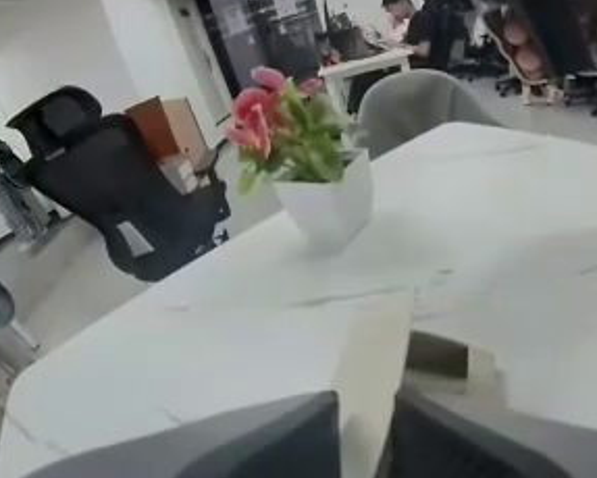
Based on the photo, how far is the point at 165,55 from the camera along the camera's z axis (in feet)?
11.39

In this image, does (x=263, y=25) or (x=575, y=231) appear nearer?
(x=575, y=231)

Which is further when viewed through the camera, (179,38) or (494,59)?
(179,38)

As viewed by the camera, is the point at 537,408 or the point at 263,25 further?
the point at 263,25

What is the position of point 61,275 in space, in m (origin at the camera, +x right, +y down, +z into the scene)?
(-2.262, 0.335, 2.689)

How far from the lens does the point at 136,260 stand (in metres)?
1.24

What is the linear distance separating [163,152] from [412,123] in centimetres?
307.0

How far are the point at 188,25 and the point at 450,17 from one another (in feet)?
12.28

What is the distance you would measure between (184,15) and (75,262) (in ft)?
11.96

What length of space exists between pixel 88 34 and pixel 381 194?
148.24 inches

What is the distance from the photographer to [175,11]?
12.332 ft

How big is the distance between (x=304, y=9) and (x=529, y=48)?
206.98 inches

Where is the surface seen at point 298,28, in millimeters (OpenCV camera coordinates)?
(-92, -3266, 4337)

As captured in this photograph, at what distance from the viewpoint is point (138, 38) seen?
299.5 centimetres

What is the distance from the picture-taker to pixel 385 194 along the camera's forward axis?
329 millimetres

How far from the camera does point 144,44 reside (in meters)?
3.10

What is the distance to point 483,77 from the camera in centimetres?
369.0

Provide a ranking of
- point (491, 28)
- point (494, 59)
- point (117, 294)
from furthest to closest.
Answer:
point (494, 59) > point (117, 294) > point (491, 28)

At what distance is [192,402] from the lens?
199 mm

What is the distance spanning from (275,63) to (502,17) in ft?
17.33

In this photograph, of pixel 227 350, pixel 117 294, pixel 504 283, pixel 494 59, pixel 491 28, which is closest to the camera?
pixel 491 28

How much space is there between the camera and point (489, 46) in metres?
3.34

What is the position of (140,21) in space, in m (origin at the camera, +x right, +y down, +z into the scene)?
(-1.868, -2.428, 3.033)
